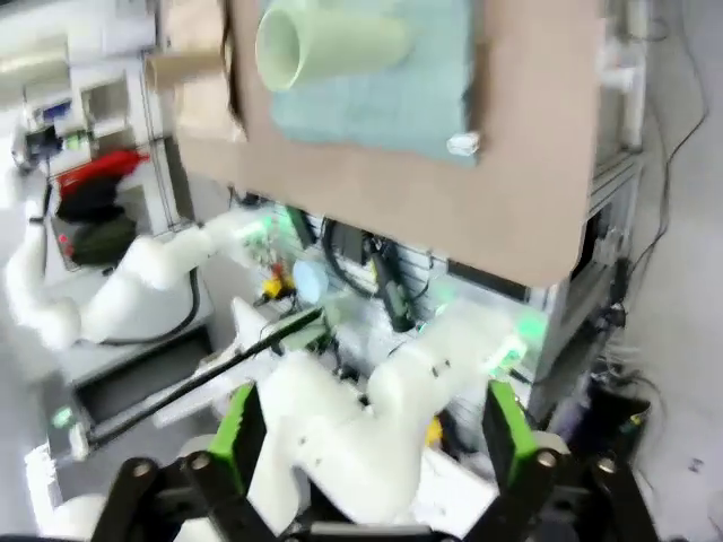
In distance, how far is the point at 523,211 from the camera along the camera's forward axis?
42.2cm

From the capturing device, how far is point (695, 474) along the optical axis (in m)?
1.08

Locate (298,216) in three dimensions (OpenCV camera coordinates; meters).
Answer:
(-0.172, -0.163, 1.022)

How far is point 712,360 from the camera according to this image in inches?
38.03

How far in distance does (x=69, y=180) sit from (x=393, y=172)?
411.5 cm

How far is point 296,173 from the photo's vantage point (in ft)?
2.36

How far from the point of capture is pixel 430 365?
56.5 cm

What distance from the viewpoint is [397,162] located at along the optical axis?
530 mm

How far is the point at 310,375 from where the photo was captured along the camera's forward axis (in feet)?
1.77

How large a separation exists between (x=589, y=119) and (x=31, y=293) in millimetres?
1151

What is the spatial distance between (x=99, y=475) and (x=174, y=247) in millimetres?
3311

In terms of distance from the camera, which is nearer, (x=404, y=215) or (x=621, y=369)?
(x=404, y=215)

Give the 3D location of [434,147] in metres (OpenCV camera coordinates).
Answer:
(0.081, -0.159, 0.466)

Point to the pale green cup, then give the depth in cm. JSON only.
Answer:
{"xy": [329, 46], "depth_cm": 35.1}

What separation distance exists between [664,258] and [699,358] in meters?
0.36

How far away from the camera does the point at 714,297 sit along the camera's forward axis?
3.022ft

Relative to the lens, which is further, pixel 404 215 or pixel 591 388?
pixel 591 388

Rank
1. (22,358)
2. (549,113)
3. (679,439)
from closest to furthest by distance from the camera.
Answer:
(549,113)
(679,439)
(22,358)
